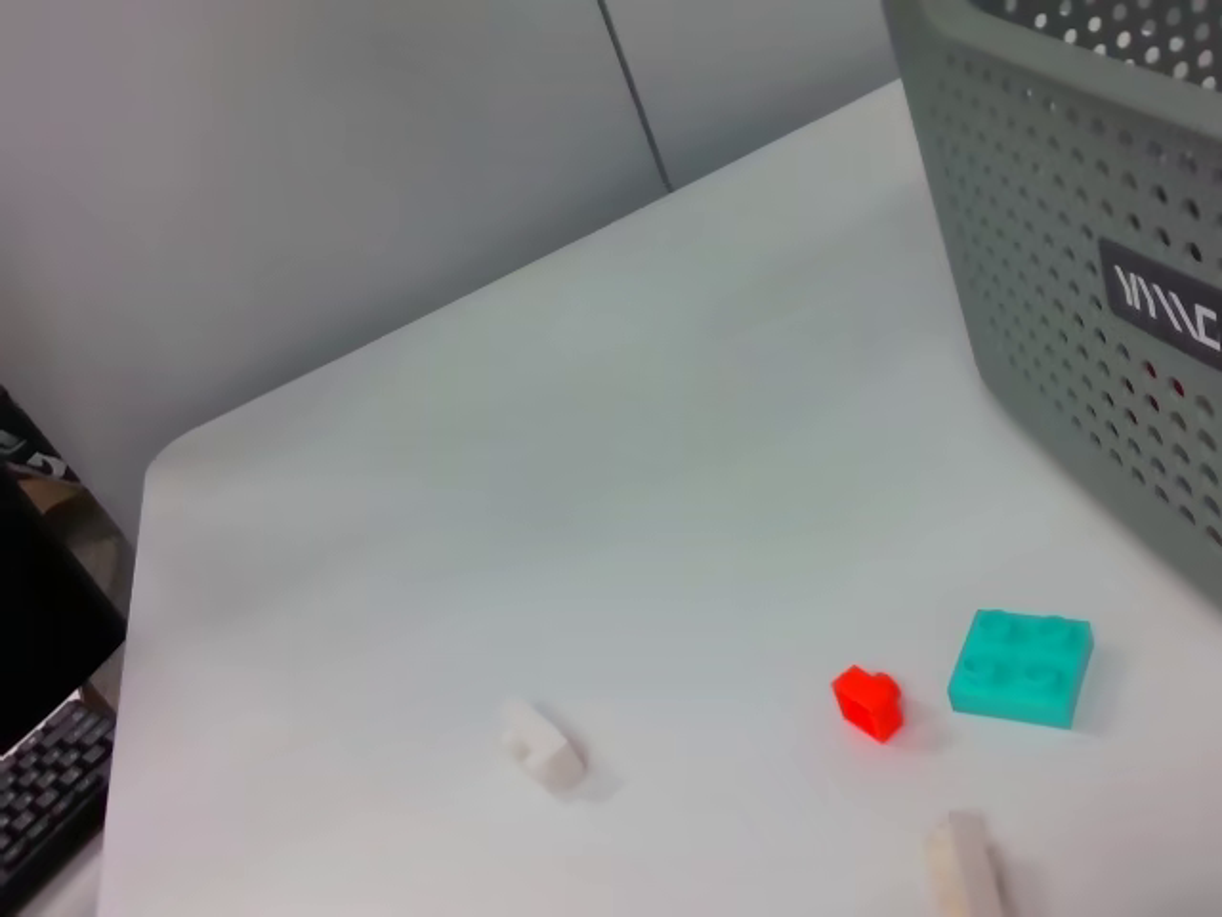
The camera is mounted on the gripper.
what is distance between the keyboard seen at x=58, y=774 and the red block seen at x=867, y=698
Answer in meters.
0.641 m
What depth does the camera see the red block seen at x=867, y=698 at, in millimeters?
323 mm
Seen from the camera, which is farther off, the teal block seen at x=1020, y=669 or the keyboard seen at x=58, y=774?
the keyboard
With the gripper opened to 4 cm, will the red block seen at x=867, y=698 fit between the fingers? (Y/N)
Y
